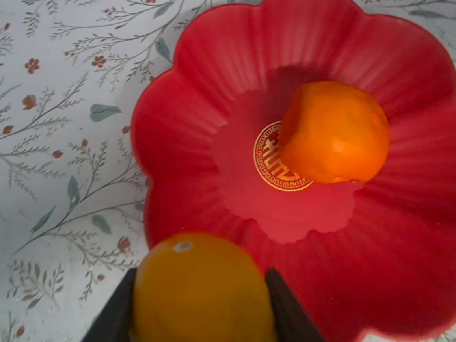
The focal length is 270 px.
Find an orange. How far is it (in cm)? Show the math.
Pixel: (202, 310)
Endpoints: (133, 301), (270, 301)
Size in the image = 270 − 133 = 137 px
Physical size ≈ 3.9 cm
Depth = focal length × physical size ÷ size in the image = 270 × 3.9 ÷ 137 = 7.7 cm
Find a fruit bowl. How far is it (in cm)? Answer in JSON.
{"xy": [371, 251], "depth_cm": 20.0}
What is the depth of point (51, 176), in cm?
25.1
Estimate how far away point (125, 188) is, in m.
0.242
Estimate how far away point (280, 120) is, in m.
0.244
